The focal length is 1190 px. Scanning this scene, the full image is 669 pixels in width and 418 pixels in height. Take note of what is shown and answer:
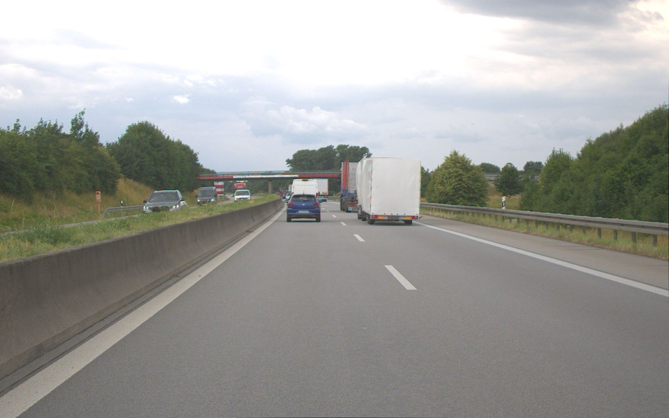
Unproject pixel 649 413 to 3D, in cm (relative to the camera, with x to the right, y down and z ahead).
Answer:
(215, 141, 809)

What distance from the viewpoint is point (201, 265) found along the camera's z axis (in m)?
23.6

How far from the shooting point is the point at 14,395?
868 cm

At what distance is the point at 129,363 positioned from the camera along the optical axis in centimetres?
1034

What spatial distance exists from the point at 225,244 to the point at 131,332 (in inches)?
678

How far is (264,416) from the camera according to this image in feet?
26.1

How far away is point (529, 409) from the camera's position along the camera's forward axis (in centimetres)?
825

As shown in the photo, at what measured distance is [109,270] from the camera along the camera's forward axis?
14864 mm

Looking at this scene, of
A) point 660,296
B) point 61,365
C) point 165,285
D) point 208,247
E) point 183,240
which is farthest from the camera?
point 208,247

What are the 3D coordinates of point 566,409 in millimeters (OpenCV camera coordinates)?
(1631, 1417, 8322)

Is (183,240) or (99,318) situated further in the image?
(183,240)

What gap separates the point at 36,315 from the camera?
436 inches

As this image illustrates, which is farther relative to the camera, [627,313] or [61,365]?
[627,313]

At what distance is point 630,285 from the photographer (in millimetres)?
18909

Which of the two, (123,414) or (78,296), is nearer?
(123,414)

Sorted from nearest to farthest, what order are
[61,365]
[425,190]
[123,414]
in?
[123,414]
[61,365]
[425,190]

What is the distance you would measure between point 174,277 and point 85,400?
10949 millimetres

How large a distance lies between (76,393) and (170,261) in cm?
1150

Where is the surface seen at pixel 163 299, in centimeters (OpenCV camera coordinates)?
(-230, 129, 1632)

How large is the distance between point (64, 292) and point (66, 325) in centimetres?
73

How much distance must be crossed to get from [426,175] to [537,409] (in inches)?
1746

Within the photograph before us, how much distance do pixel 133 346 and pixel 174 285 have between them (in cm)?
686

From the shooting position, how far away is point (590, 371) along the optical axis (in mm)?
10039
